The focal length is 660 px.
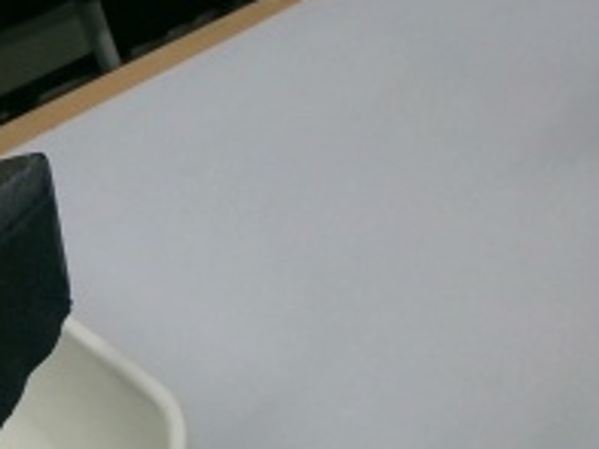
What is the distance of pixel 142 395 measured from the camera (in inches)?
4.84

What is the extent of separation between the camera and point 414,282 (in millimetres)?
270

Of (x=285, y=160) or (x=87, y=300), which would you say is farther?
(x=285, y=160)

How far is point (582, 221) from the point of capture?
0.28 meters

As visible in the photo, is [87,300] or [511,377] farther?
[87,300]

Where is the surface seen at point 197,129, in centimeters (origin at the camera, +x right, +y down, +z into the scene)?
(-6.5, -6.0, 42.2)

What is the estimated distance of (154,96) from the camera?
476 mm

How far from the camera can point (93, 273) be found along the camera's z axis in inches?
12.32

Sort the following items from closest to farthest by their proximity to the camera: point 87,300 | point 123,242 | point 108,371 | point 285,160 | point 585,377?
point 108,371 < point 585,377 < point 87,300 < point 123,242 < point 285,160

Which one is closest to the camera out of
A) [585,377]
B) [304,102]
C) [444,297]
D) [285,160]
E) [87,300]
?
[585,377]

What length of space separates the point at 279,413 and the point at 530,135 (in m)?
0.21

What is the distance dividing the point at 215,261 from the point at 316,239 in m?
0.05

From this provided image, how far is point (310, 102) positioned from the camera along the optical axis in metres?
0.43

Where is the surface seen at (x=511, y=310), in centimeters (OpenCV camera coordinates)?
(8.1, 3.2, 24.9)

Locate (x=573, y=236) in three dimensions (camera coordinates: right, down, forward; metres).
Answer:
(0.116, 0.005, 0.277)

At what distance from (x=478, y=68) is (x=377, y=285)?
21.8cm

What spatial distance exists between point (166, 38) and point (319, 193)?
2.40 m

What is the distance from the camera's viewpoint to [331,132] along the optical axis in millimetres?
387

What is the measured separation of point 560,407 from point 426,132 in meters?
0.19

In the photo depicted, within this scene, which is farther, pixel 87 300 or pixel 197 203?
pixel 197 203

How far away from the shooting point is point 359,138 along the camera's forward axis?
377 millimetres

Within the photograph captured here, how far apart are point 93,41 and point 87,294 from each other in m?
1.73

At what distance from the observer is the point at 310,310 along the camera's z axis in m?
0.27
